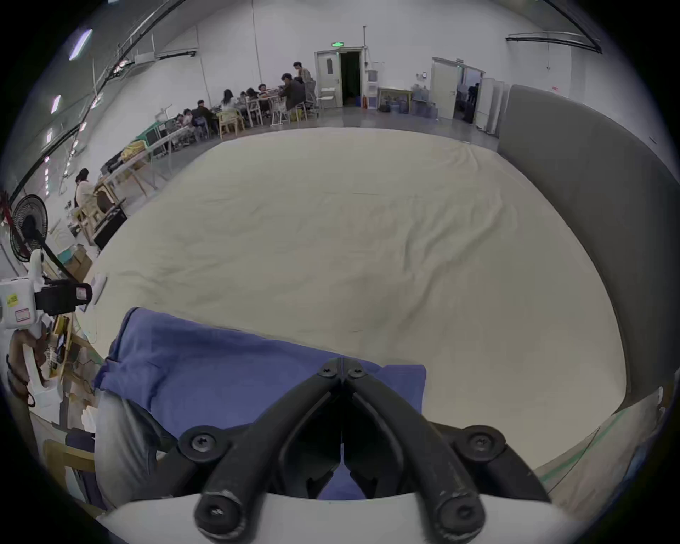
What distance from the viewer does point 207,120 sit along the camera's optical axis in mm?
3554

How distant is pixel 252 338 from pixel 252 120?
233.78 inches

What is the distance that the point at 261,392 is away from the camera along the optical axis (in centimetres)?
21.8

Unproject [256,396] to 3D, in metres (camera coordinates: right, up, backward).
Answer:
(-0.108, -0.161, -0.215)

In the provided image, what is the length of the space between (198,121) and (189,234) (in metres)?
5.984

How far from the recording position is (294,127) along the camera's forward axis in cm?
334.6

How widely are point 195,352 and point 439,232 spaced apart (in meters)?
0.506

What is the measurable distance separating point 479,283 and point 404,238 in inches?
6.67

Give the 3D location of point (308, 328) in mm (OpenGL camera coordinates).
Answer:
(-45, -80, -277)

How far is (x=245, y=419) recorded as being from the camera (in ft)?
0.635

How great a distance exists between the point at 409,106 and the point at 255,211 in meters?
6.312

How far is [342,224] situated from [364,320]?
21.8 cm

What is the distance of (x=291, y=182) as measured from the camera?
55.9 cm

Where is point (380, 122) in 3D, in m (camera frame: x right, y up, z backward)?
(0.876, 3.203, -3.477)

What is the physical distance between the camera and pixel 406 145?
2.572ft

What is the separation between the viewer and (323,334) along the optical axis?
270 millimetres

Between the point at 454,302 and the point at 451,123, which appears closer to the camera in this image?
the point at 454,302

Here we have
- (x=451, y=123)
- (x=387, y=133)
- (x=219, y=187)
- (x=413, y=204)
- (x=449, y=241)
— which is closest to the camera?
(x=449, y=241)

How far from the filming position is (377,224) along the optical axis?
16.18 inches

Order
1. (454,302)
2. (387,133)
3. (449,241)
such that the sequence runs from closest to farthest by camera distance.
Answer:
(454,302) < (449,241) < (387,133)

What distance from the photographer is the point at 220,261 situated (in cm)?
36.8

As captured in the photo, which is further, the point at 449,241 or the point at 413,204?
the point at 413,204
